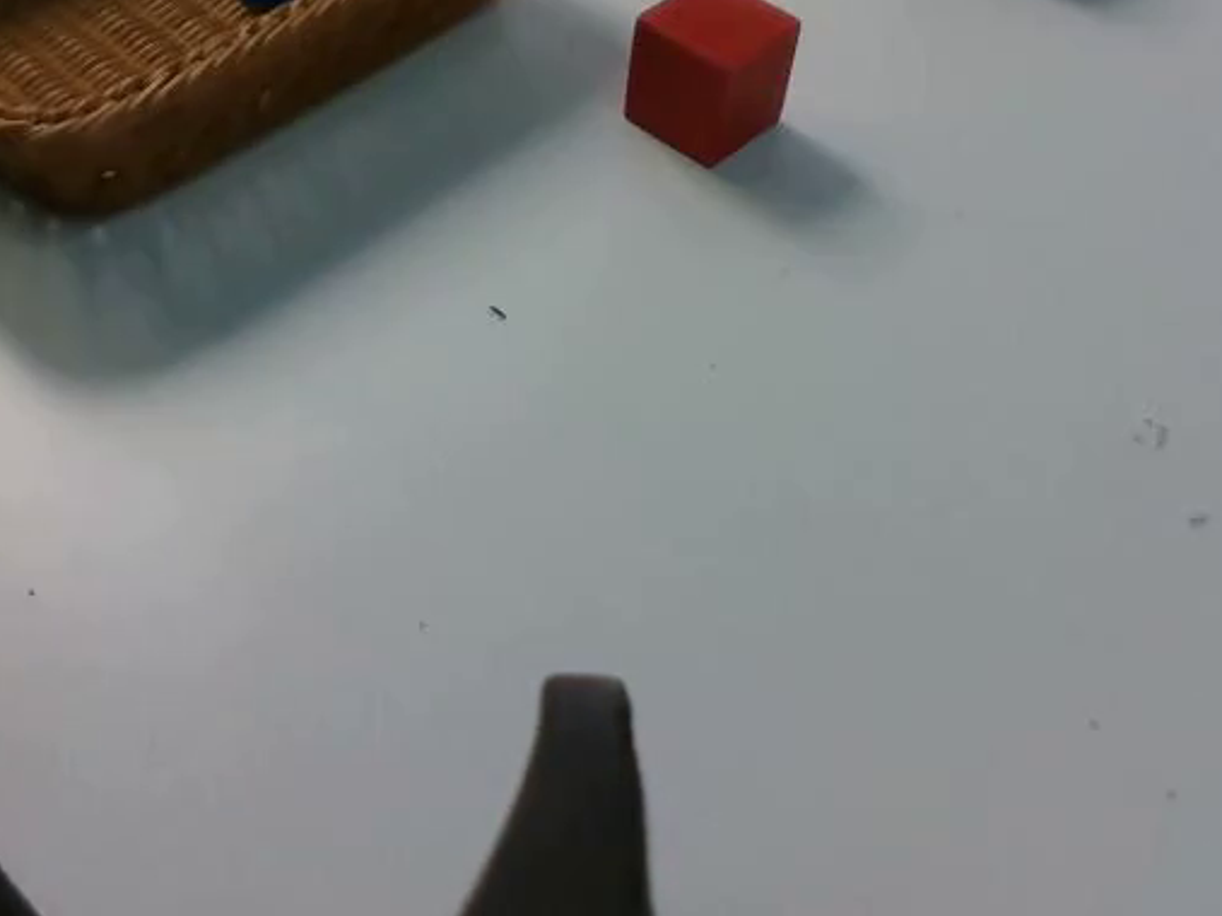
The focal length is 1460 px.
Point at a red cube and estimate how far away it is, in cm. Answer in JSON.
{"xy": [714, 49], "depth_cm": 58.6}
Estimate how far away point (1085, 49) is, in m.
0.680
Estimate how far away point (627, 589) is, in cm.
46.7
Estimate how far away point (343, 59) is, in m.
0.621
